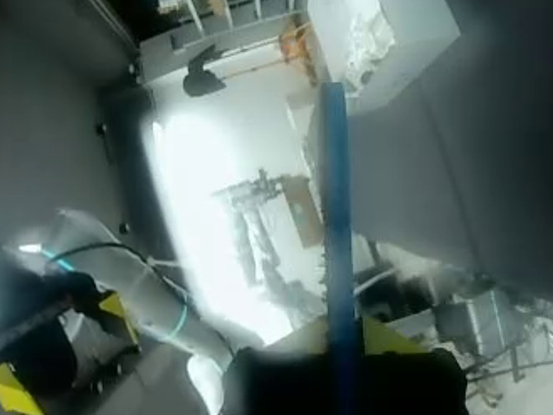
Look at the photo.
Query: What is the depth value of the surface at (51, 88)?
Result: 2.91 m
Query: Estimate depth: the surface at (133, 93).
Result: 4.88 m
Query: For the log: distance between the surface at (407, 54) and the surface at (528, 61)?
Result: 0.19 m
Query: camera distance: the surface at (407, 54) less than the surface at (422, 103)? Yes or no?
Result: yes
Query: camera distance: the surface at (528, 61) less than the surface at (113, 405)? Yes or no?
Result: yes
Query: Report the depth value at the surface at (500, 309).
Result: 1.64 m
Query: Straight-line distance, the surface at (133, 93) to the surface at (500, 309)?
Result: 5.23 m
